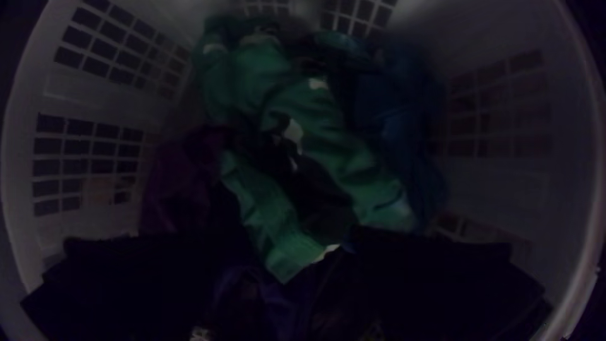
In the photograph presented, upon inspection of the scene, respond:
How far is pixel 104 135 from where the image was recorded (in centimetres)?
12.3
